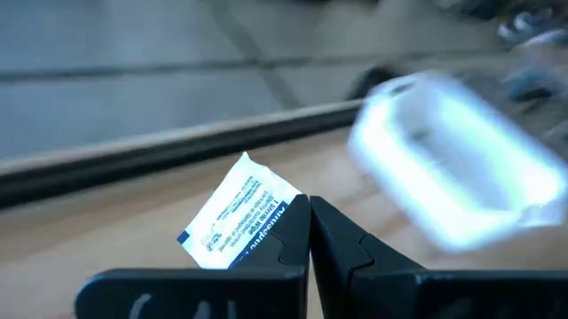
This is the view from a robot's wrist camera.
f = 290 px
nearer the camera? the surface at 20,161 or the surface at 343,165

The surface at 20,161

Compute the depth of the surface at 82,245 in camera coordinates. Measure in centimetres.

19.5 centimetres

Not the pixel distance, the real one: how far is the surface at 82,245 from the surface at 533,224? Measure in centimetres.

37.3 centimetres

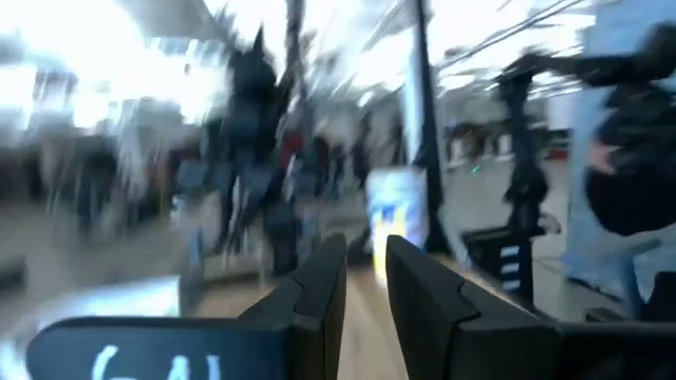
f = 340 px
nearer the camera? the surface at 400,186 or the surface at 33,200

The surface at 400,186

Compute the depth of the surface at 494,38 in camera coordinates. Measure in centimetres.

283.0 centimetres

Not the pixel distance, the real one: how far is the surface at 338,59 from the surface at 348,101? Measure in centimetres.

41.3 centimetres

